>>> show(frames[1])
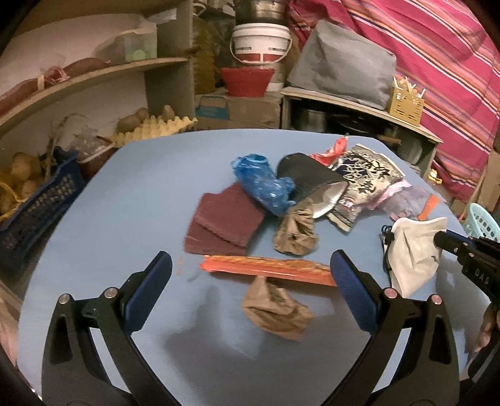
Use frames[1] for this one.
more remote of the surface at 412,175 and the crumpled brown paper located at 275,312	The surface at 412,175.
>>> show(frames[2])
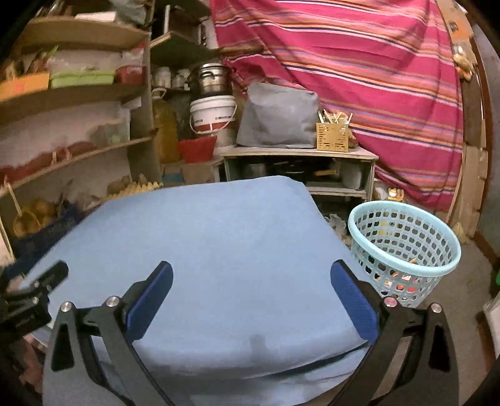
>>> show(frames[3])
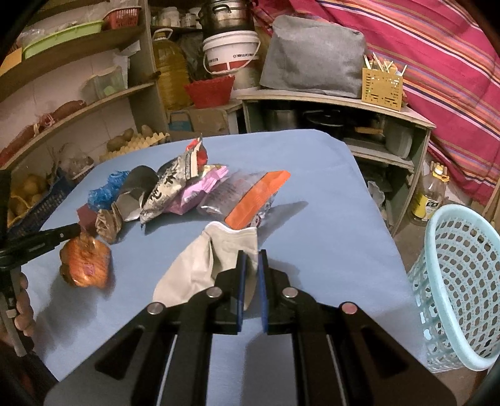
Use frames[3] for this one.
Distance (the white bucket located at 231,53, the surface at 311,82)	422 mm.
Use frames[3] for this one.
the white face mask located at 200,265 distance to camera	128 mm.
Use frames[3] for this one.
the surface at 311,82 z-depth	632 mm.
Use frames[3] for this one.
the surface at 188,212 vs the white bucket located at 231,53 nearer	The surface at 188,212.
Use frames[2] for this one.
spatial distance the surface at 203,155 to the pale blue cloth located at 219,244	748 mm.
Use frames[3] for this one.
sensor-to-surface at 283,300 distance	72 mm.
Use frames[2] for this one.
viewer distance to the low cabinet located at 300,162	994 mm.
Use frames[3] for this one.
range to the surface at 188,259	132 mm.
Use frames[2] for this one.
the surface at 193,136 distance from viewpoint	1172 mm.
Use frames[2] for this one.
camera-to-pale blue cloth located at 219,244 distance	327 mm.
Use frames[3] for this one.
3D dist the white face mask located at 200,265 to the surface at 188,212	133 mm.
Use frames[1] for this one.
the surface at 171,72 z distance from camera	617 mm.
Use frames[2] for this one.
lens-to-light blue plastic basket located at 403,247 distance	364 mm.
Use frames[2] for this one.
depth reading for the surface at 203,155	970 mm.
